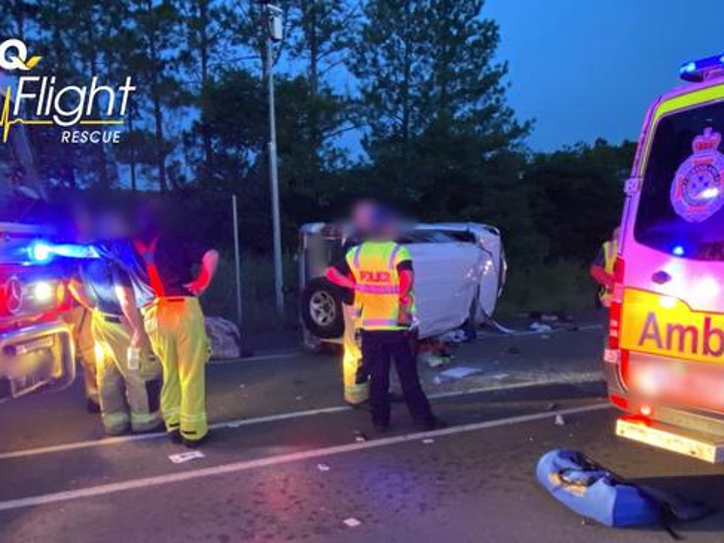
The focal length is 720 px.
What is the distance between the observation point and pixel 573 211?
23.9m

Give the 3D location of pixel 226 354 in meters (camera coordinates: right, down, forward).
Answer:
(-1.63, 1.00, 8.70)

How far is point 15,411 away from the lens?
6.11m

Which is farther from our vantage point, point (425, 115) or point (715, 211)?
point (425, 115)

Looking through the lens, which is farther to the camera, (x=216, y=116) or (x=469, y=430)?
(x=216, y=116)

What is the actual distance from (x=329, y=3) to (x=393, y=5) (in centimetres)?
207

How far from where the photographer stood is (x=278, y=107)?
1792cm

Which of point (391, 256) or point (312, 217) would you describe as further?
point (312, 217)

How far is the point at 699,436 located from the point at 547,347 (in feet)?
19.1

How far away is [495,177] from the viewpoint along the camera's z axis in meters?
19.1

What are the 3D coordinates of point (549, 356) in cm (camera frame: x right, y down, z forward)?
(229, 104, 885)

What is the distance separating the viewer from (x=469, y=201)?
62.2ft

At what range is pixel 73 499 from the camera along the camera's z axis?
4168 mm

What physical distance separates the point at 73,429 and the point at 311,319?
3140mm

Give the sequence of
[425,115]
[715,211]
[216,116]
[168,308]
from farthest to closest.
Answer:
1. [425,115]
2. [216,116]
3. [168,308]
4. [715,211]

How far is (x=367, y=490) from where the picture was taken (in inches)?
169

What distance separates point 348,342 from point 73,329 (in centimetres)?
227

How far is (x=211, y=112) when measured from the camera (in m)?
16.9

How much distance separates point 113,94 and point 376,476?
13.2 meters

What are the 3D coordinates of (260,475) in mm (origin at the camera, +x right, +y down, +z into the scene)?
(-636, 1282, 4551)

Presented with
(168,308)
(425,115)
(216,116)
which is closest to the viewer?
(168,308)

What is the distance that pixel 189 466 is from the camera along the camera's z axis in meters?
4.73

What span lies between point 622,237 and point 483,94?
1931 cm
